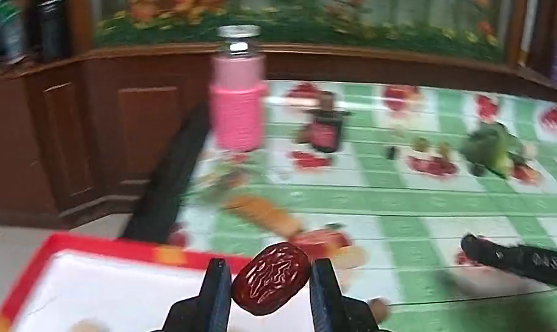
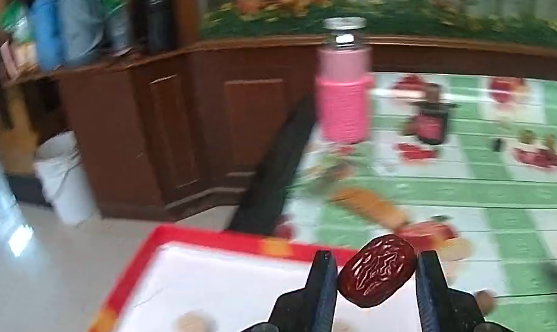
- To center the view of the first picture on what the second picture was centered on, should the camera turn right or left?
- left
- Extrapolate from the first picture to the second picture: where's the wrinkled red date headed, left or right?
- right
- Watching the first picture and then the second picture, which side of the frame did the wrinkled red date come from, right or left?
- left
